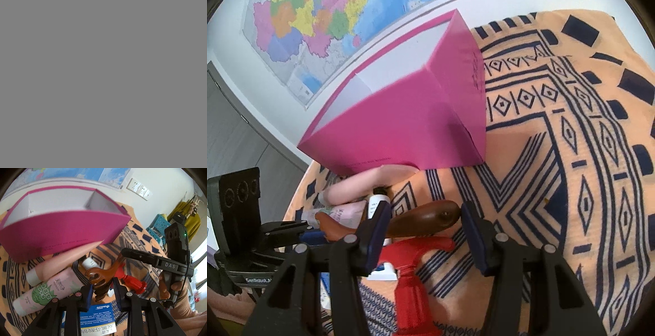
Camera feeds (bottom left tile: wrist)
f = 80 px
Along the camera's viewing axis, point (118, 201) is 38.4 centimeters out.
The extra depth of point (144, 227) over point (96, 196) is 52.3 centimeters.
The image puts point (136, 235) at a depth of 33.5 centimeters.
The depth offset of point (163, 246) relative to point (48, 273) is 75.1 centimeters.
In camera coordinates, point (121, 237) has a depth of 27.7 centimeters.
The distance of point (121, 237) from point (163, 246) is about 95.3 centimeters.
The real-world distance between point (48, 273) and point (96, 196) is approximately 31.6 centimeters.
